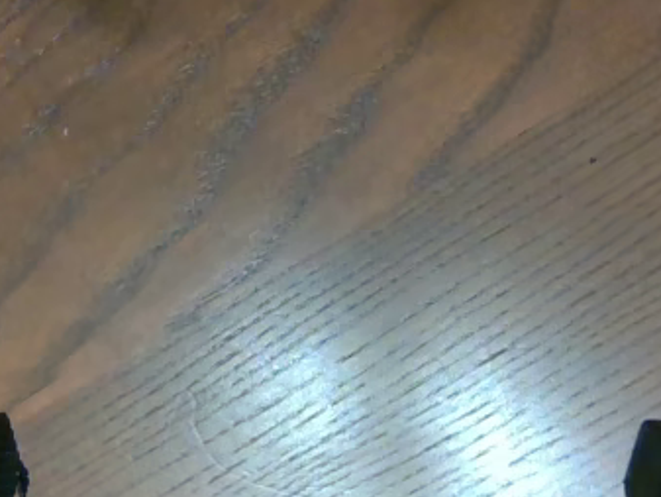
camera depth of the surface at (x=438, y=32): 14.9 cm.
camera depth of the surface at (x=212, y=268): 17.1 cm.
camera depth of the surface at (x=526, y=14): 14.7 cm.
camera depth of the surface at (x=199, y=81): 15.4 cm.
